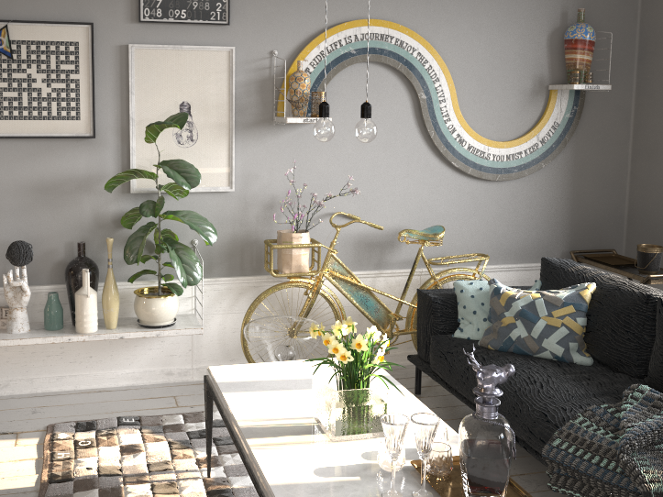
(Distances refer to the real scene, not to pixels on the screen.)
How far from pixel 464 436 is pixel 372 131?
38.8 inches

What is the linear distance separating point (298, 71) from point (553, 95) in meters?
1.66

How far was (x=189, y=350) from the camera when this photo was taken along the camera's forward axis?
15.2 ft

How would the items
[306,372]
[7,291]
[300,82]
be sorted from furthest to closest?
[300,82], [7,291], [306,372]

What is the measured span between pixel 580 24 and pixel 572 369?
222cm

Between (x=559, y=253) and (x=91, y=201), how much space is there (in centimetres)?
293

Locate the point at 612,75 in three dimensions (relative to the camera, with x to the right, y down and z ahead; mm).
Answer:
(1760, -1090, 5179)

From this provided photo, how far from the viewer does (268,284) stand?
15.5 ft

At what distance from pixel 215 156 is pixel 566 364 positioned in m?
2.11

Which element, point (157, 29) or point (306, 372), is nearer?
point (306, 372)

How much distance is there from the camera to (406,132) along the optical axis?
482 centimetres

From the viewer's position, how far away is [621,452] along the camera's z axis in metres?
2.85

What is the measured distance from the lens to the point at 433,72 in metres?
4.77

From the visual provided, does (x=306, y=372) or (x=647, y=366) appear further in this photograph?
(x=647, y=366)

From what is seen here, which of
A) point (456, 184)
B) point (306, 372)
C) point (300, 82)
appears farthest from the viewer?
point (456, 184)

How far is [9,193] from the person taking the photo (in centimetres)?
419

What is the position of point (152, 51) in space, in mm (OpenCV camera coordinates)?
(-961, -1058, 4263)

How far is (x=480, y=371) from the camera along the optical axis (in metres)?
2.28

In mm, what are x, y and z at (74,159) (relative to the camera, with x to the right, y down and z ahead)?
(-1379, -479, 4261)

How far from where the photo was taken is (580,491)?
9.69 ft

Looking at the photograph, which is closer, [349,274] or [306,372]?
[306,372]

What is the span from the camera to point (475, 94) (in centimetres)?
492

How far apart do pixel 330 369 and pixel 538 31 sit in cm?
303
